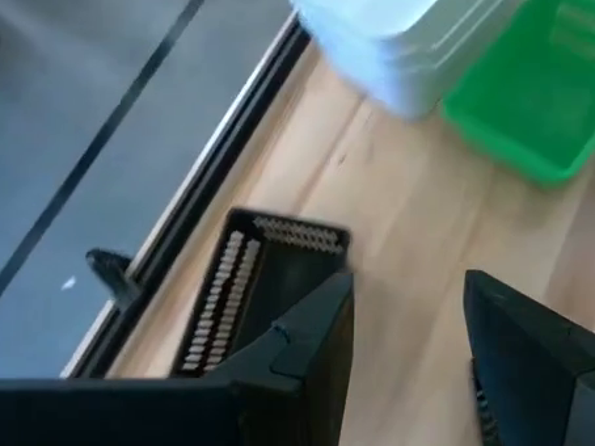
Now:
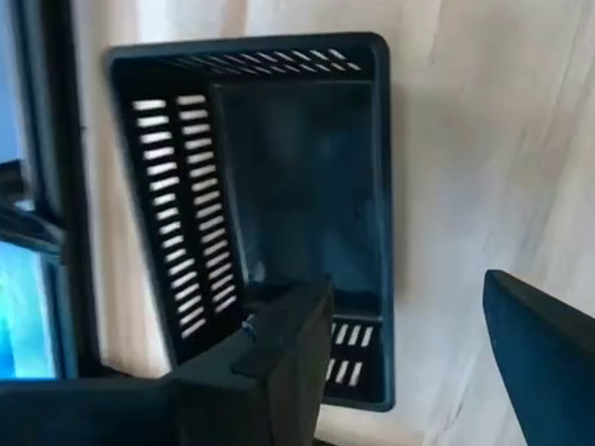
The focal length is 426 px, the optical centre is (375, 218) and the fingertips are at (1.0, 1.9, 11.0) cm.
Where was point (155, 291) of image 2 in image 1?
[180, 341]
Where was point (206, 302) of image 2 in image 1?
[203, 359]
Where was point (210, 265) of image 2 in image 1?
[217, 336]
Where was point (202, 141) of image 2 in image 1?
[248, 265]
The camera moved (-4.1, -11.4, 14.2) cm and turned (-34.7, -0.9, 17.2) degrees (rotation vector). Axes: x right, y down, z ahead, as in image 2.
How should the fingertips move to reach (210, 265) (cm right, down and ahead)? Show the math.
In image 1: (217, 336)
Lens distortion: small
Without the rotation = (217, 336) rotated by (34.7, 0.9, -17.2) degrees = (228, 115)
Disparity in y = 115 − 265 = -150 px
Pixels from centre = 115 − 218 = -103 px
Depth = (focal length × move down − pixels from centre × move ahead) / disparity = (426 × (-11.4) − (-103) × 14.2) / (-150) = (-4856.4 − (-1462.6)) / (-150) = -3393.8 / (-150) = 22.6 cm
Right of the camera = (x − centre x) × depth / focal length = (210 − 375) × 22.6 / 426 = -8.8 cm
Down from the camera = (y − centre y) × depth / focal length = (265 − 218) × 22.6 / 426 = 2.5 cm
From the fingertips = (right, down, depth) − fingertips = (-8.8, 2.5, 22.6) − (1.0, 1.9, 11.0) = (-9.8, 0.6, 11.6) cm
Between the fingers? no
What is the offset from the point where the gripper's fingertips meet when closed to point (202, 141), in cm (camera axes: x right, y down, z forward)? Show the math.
In image 1: (248, 265)
Lens distortion: small
Without the rotation = (248, 265) rotated by (34.7, 0.9, -17.2) degrees = (223, 34)
Disparity in y = 34 − 141 = -107 px
Pixels from centre = 34 − 218 = -184 px
Depth = (focal length × move down − pixels from centre × move ahead) / disparity = (426 × (-11.4) − (-184) × 14.2) / (-107) = (-4856.4 − (-2612.8)) / (-107) = -2243.6 / (-107) = 21.0 cm
Right of the camera = (x − centre x) × depth / focal length = (202 − 375) × 21.0 / 426 = -8.5 cm
Down from the camera = (y − centre y) × depth / focal length = (141 − 218) × 21.0 / 426 = -3.8 cm
From the fingertips = (right, down, depth) − fingertips = (-8.5, -3.8, 21.0) − (1.0, 1.9, 11.0) = (-9.5, -5.7, 10.0) cm
Between the fingers? no
